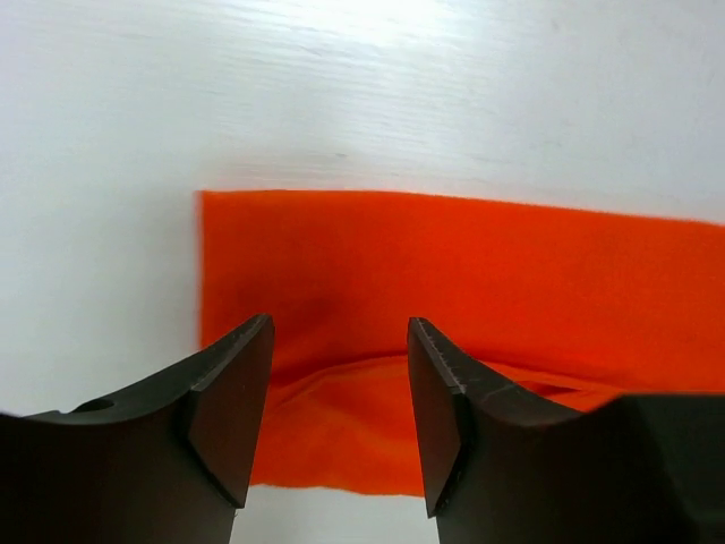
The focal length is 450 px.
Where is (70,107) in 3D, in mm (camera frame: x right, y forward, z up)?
(-124, 193, 74)

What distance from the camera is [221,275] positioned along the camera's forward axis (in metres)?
0.225

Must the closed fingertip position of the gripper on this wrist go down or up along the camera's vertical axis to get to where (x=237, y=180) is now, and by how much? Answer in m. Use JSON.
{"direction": "up", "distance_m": 0.062}

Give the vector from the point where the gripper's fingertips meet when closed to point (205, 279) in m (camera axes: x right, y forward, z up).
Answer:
(-0.070, 0.076, 0.015)

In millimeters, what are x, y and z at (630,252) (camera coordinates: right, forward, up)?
(153, 243, 13)

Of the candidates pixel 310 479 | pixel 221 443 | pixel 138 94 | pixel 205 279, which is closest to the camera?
pixel 221 443

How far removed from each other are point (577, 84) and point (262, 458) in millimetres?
262

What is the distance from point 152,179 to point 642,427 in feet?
0.710

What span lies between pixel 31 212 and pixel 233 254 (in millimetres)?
95

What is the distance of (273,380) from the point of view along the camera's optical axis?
24.2 centimetres

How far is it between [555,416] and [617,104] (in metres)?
0.209

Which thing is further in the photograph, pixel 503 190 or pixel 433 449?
pixel 503 190

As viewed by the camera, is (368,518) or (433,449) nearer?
(433,449)

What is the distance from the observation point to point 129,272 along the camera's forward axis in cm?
22.1

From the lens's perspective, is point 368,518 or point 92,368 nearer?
point 92,368

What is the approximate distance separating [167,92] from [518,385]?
0.188m

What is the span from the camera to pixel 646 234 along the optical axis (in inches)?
9.47

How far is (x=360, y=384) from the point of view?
24.9 cm

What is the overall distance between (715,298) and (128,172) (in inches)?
12.93

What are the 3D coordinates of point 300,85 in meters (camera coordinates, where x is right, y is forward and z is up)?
(-0.024, 0.200, 0.086)

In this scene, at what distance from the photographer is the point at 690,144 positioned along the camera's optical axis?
0.228m

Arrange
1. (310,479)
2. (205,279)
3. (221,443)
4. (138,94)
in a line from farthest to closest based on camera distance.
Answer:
(310,479)
(205,279)
(138,94)
(221,443)

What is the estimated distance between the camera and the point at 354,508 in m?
0.286

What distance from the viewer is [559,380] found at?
26.1 cm

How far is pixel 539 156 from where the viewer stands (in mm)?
222

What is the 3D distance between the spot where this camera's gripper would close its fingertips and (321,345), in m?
0.093

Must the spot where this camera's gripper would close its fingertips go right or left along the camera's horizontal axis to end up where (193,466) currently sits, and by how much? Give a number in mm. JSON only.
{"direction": "left", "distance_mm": 24}
